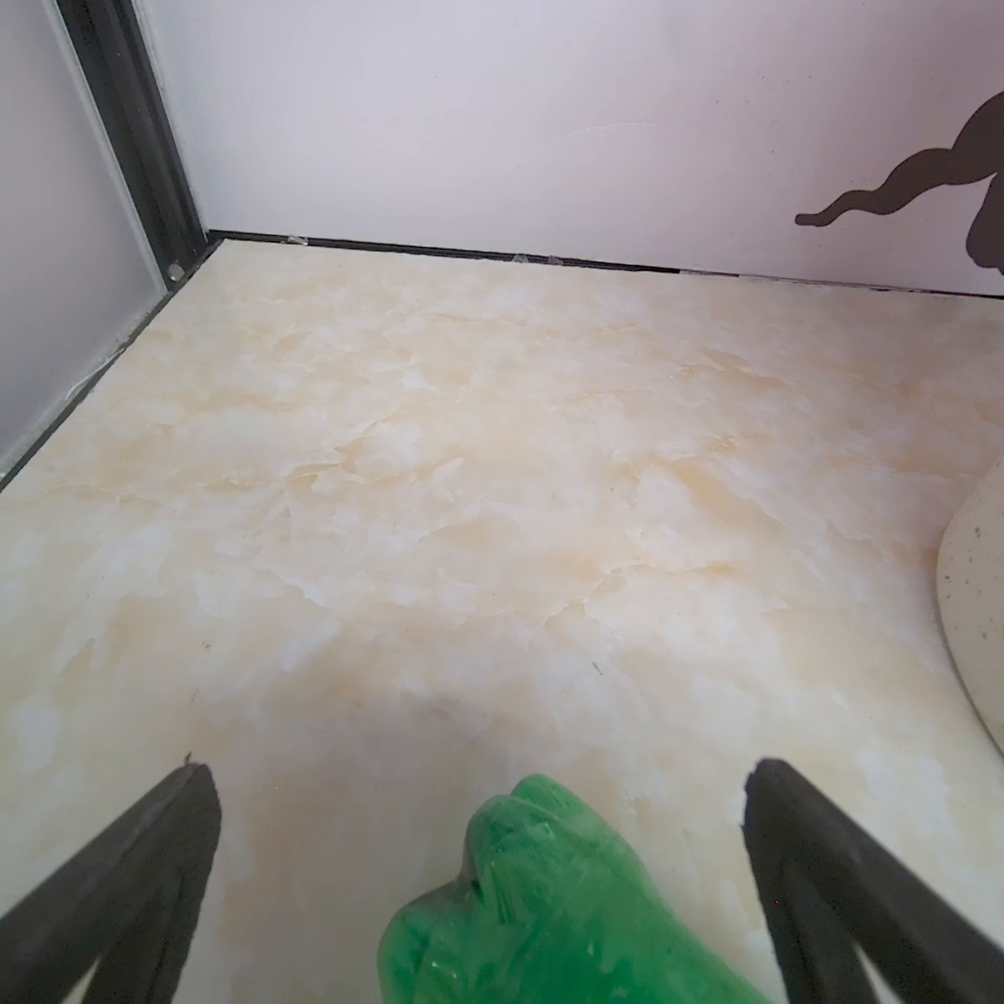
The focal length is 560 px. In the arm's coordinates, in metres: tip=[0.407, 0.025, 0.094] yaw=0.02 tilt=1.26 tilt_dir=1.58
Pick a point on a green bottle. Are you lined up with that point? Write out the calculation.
Green bottle: at (540, 904)
Where the gripper would land if it went straight down: (467, 870)
Error right in the image ≈ 0.015 m
Error up in the image ≈ -0.007 m
Image right, in the arm's axes = (cos(yaw), sin(yaw)) = (cos(0.02), sin(0.02)) = (1.000, 0.020)
Image up, in the arm's axes = (-sin(yaw), cos(yaw)) = (-0.020, 1.000)
Move = error right × image right + error up × image up = 0.015 × (1.000, 0.020) + (-0.007) × (-0.020, 1.000) = (0.015, -0.007) m
Goal = tip + move = (0.407, 0.025) + (0.015, -0.007) = (0.422, 0.018) m
Distance to move = √(0.015² + (-0.007)²) = 0.017 m
Lined up (within 0.02 m)? 0.017 < 0.02, so yes
